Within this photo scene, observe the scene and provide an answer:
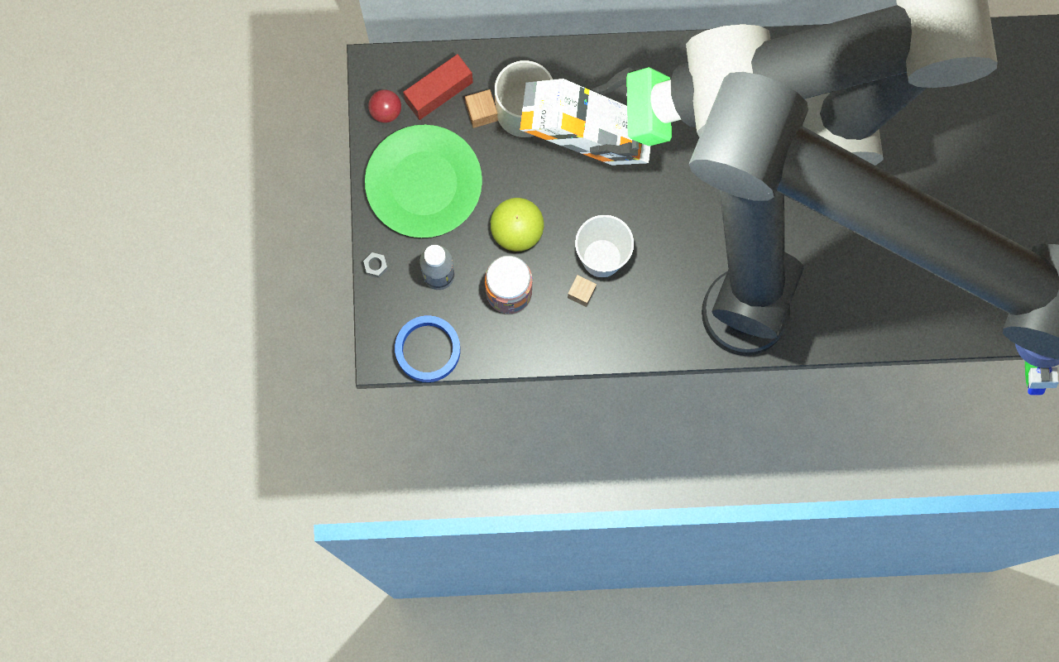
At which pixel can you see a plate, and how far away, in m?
(423,180), 2.777 m

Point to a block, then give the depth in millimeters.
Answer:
(481,108), 2762 millimeters

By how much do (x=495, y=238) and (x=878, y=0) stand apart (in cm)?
106.2

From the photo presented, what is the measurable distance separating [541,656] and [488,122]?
45.42 inches

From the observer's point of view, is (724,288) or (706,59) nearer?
(706,59)

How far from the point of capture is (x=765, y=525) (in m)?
2.237

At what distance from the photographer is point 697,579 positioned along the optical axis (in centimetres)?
330.2

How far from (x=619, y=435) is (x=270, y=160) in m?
0.892

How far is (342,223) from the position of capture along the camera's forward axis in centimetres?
362.0

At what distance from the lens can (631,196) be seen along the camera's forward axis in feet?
9.110

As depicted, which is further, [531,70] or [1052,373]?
[531,70]

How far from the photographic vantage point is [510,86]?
2.806 m

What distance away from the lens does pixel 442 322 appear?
271.3 cm

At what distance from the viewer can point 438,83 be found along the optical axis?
2.762 m

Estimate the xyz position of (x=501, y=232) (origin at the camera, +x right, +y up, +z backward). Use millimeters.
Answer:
(-41, 147, -2699)

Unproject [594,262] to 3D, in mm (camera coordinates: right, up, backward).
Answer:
(98, 104, -2752)

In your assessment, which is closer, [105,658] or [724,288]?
[724,288]

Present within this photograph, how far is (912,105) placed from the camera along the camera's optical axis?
110.46 inches

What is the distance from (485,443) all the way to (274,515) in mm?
430
